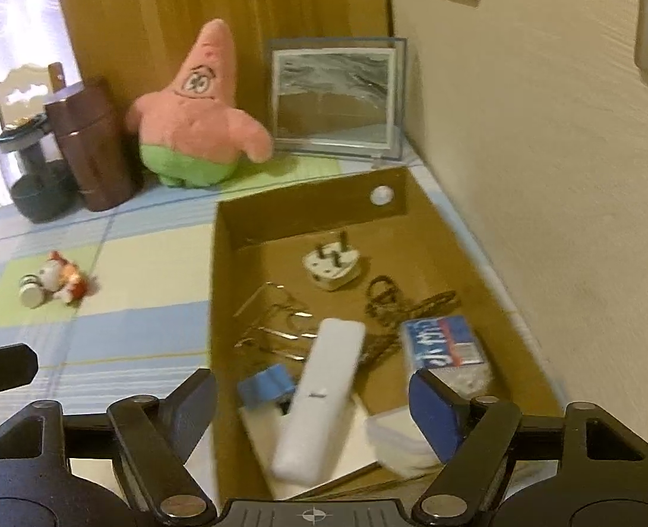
Tell me the distance between the camera and pixel 424,343.
A: 57.5 cm B: 31.6 cm C: 17.4 cm D: 9.6 cm
Answer: B: 31.6 cm
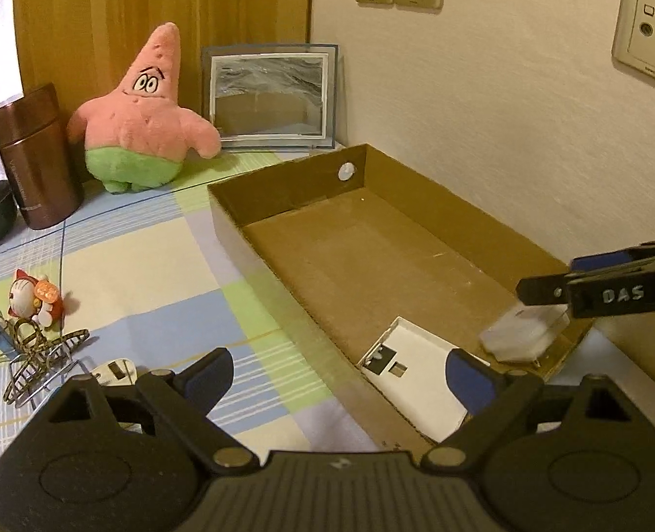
Tell me the distance between the camera and pixel 340,56.
A: 37.0 cm B: 74.9 cm C: 52.7 cm
Answer: C: 52.7 cm
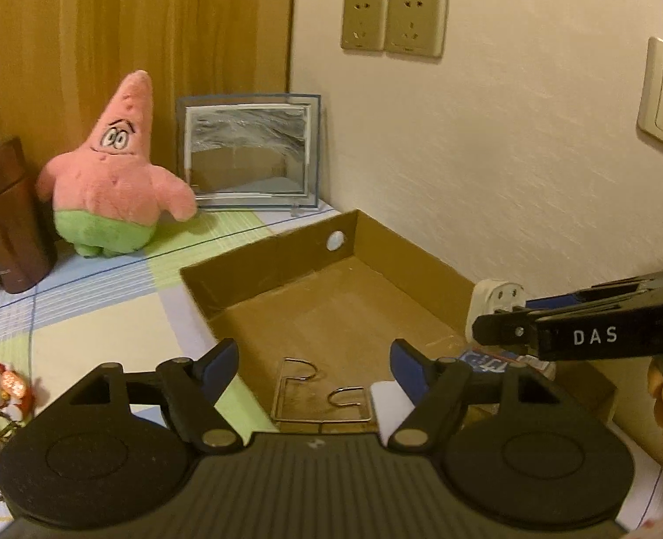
Tell me the distance between the camera and pixel 530,162.
A: 8.6 cm B: 5.1 cm C: 14.8 cm D: 25.2 cm
Answer: D: 25.2 cm
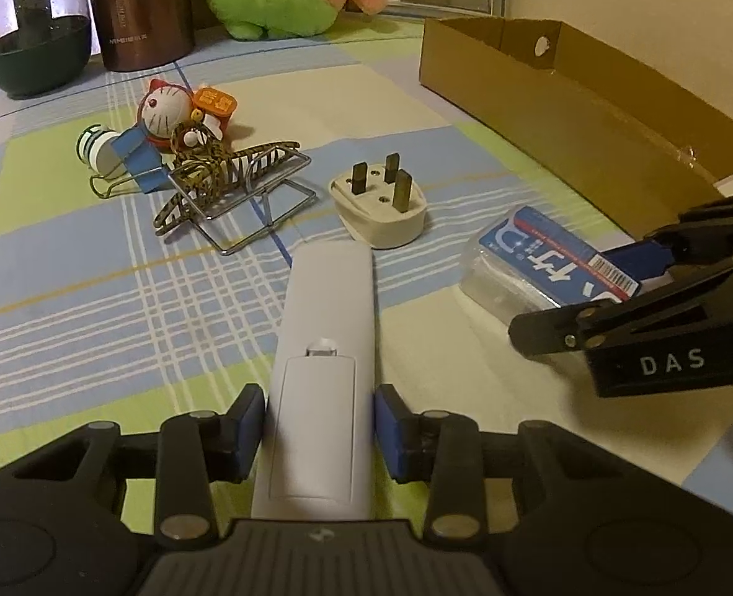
Tell me the distance between the camera and pixel 330,110.
A: 22.3 cm B: 34.8 cm C: 84.8 cm D: 54.3 cm
Answer: B: 34.8 cm
